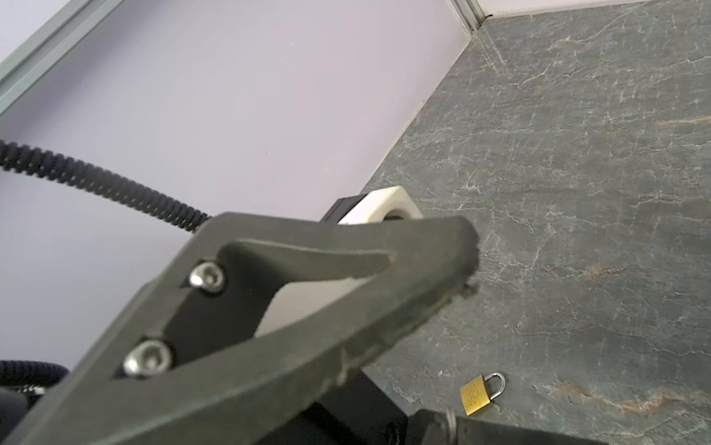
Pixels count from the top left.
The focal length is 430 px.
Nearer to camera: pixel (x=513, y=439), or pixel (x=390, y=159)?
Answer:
Closer: pixel (x=513, y=439)
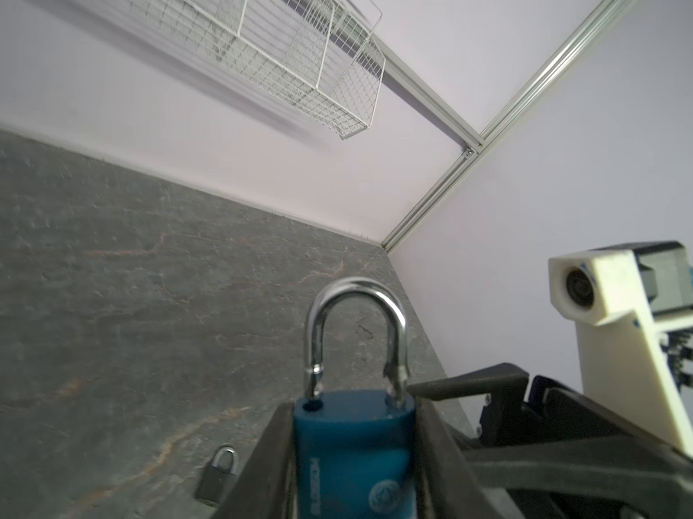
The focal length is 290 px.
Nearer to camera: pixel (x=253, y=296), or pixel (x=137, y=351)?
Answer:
Closer: pixel (x=137, y=351)
